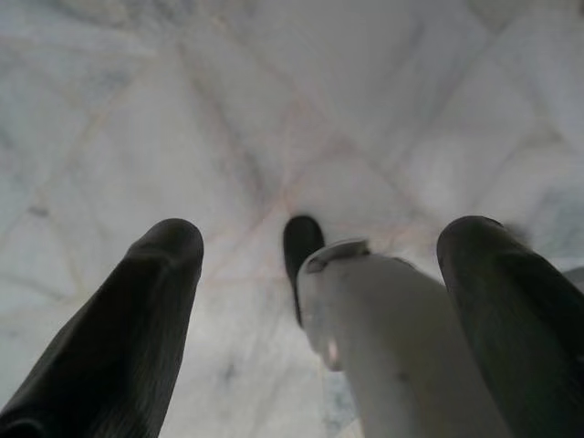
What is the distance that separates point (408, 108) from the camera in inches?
23.52

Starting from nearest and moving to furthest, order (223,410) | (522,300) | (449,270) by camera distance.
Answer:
1. (522,300)
2. (449,270)
3. (223,410)

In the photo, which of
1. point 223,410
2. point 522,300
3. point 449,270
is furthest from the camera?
point 223,410

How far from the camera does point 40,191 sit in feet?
1.914

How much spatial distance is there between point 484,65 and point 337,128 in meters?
0.261

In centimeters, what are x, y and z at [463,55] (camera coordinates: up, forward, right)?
(26.4, 59.5, 27.0)

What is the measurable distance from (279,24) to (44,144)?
0.412 m

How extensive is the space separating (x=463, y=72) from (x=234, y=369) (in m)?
0.614

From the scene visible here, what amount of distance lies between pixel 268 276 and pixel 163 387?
1.776 ft

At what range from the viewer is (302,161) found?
1.956ft

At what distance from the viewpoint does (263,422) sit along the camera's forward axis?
634 millimetres

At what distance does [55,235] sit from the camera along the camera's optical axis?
1.939ft

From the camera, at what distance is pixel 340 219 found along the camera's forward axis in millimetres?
608

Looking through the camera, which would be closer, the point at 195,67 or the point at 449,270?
the point at 449,270

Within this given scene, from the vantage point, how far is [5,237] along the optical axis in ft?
1.931

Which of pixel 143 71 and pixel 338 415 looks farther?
pixel 338 415

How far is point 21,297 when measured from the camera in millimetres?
599

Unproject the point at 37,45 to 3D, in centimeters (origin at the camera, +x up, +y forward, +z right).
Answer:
(26.4, 56.2, -39.1)

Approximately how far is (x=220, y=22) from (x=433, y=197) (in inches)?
17.24

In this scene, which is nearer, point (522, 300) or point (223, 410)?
point (522, 300)

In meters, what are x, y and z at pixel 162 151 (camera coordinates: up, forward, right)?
(0.106, 0.585, -0.208)

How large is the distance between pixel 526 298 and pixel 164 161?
1.918 ft

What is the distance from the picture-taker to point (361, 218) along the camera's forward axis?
0.610 metres
